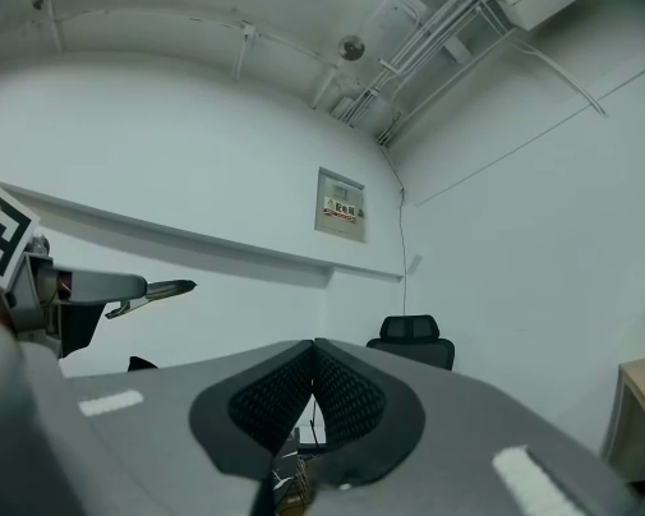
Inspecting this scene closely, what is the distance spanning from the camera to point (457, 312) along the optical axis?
1146 mm

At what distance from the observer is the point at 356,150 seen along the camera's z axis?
1640mm

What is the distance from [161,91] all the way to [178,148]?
25.60 inches

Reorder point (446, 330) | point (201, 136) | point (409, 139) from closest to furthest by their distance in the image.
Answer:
point (201, 136), point (446, 330), point (409, 139)

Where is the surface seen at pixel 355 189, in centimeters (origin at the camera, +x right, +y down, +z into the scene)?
(28.0, -56.5, 153.3)

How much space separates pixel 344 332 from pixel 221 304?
2.445 ft

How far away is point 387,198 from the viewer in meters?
1.646

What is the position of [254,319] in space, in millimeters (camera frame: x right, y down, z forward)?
(-379, 354, 1034)

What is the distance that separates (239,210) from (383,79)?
1644 mm

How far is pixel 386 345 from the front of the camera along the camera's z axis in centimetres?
108.4

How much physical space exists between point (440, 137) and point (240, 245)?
1.821 meters

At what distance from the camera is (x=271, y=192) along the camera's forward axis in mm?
1106

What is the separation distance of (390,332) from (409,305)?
0.502 meters

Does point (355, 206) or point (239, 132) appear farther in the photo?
point (355, 206)

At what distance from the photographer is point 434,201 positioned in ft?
4.643

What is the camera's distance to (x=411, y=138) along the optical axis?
1659 mm

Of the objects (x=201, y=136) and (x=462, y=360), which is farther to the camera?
(x=462, y=360)

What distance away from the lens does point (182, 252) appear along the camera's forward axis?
915mm

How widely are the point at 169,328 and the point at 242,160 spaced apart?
1052 mm

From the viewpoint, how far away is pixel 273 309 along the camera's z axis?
1.102m

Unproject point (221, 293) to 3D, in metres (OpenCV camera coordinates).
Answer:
(-0.551, 0.199, 0.978)

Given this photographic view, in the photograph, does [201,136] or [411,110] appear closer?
[201,136]

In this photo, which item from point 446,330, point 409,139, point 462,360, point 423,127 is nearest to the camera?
point 462,360
